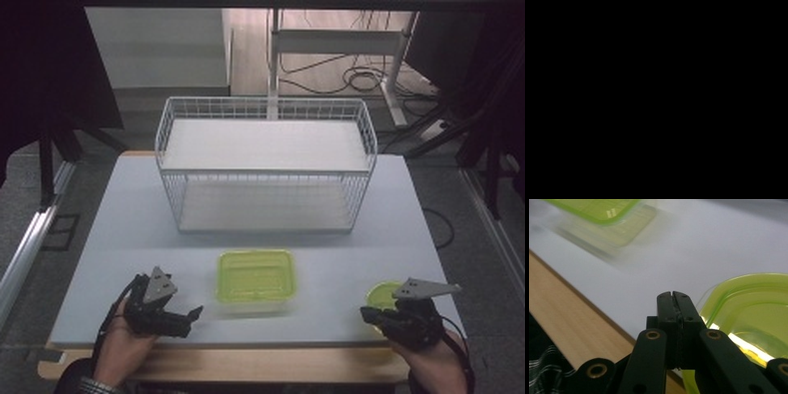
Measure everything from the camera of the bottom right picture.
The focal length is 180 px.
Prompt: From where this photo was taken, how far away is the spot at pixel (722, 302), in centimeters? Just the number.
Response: 17.6

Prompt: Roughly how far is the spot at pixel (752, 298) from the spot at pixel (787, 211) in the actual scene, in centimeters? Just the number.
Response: 12.9

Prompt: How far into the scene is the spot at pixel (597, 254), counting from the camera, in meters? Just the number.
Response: 0.237

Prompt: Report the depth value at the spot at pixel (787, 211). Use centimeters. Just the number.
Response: 21.3

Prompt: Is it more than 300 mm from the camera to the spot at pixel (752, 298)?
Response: Nope.

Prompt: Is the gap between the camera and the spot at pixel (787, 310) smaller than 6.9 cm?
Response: Nope.

